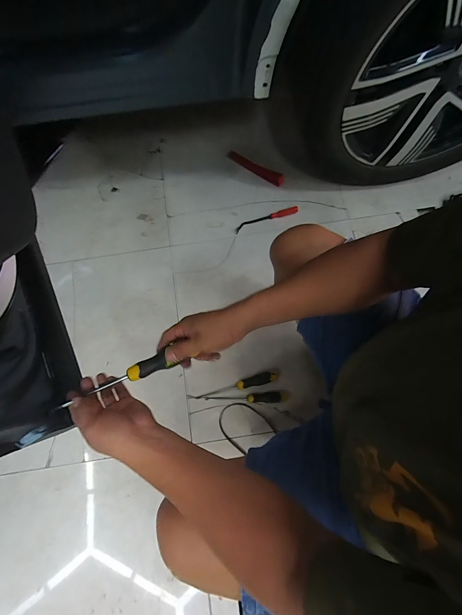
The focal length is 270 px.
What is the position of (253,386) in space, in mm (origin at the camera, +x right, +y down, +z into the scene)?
(63, 224, 766)

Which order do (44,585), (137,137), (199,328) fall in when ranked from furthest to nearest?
(137,137) → (44,585) → (199,328)

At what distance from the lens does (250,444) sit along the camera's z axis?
0.734m

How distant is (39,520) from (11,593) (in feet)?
0.521

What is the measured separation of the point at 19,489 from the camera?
693 millimetres

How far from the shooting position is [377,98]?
613 millimetres

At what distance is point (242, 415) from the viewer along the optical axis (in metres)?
0.754

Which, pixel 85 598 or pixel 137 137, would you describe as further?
pixel 137 137

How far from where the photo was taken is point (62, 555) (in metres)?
0.671

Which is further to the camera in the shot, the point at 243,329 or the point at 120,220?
the point at 120,220

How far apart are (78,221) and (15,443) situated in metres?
0.760

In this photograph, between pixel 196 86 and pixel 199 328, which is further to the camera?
pixel 196 86

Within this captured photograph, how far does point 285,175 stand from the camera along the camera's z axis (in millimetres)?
935

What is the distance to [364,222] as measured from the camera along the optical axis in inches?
35.13

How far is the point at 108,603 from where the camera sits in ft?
2.153

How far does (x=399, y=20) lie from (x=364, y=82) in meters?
0.101

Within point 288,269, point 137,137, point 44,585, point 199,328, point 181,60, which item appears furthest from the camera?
point 137,137

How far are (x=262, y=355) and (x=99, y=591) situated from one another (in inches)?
27.87

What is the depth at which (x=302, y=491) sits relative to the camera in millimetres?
415

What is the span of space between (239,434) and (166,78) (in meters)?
0.887

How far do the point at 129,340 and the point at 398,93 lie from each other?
94.7 centimetres

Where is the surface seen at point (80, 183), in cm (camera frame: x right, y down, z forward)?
(-53.8, -44.8, 92.5)

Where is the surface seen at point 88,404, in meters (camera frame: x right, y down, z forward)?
(-0.203, 0.136, 0.376)
